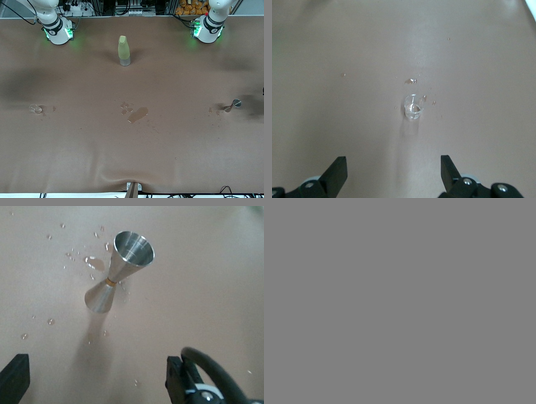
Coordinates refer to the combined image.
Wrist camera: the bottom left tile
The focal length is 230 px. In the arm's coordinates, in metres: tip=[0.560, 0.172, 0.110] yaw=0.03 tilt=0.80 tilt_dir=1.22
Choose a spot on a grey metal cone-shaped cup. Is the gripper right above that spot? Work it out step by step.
Grey metal cone-shaped cup: at (120, 270)
Where the gripper would land: (66, 398)
Offset right in the picture ≈ 0.028 m
Offset up in the picture ≈ 0.110 m
Picture right, in the arm's axes = (cos(yaw), sin(yaw)) = (cos(0.03), sin(0.03)) = (1.000, 0.030)
Picture up, in the arm's axes = (-sin(yaw), cos(yaw)) = (-0.030, 1.000)
Move = offset right × picture right + offset up × picture up = 0.028 × (1.000, 0.030) + 0.110 × (-0.030, 1.000) = (0.025, 0.111) m
New position = tip + move = (0.560, 0.172) + (0.025, 0.111) = (0.585, 0.283) m
Length of the move = √(0.025² + 0.111²) = 0.114 m
Lined up (within 0.02 m)? 0.114 ≥ 0.02, so no
